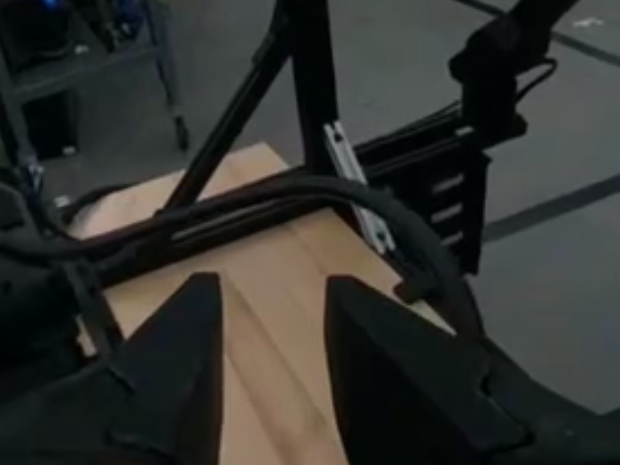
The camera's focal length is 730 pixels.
Query: Is it the case that the spot at pixel column 423, row 1 lies farther from the camera than the spot at pixel column 178, row 131?
1) Yes 2) No
Result: 1
Query: Is the spot at pixel column 369, row 75 less than 200 centimeters away from where the picture was taken?
1) Yes 2) No
Result: 2
Query: Assess if the spot at pixel column 129, row 115 is at a larger distance from the camera than the spot at pixel column 522, row 268.
1) No 2) Yes
Result: 2
